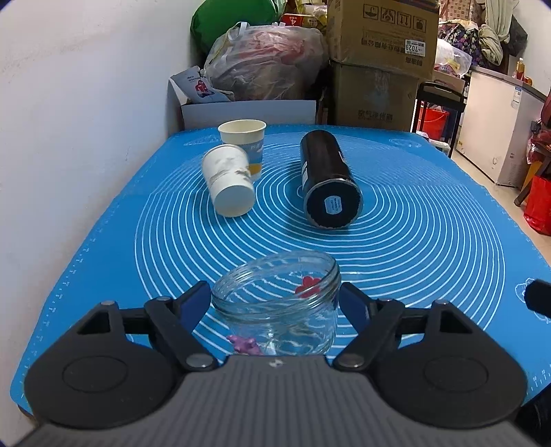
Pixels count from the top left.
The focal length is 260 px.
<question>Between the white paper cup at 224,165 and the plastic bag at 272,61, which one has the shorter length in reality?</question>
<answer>white paper cup</answer>
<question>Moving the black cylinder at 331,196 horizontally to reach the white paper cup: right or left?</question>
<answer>left</answer>
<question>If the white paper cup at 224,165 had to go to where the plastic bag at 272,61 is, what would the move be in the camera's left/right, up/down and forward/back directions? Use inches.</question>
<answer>right: 2, up: 14, forward: 11</answer>
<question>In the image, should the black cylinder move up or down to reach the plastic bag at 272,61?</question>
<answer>up</answer>
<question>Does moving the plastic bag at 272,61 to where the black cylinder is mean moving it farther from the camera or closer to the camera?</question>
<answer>closer</answer>
